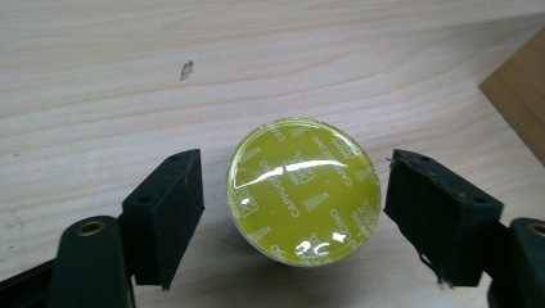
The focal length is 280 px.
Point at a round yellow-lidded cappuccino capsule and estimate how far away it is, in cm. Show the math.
Pixel: (303, 186)
Edge pixels: (228, 192), (379, 192)
Size in the image = 379 - 228 = 151 px
True size ~ 5.2 cm
Depth = focal length * true size / size in the image = 280 * 5.2 / 151 = 9.6 cm
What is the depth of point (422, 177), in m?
0.079
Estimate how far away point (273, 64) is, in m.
0.169
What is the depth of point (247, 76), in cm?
16.3
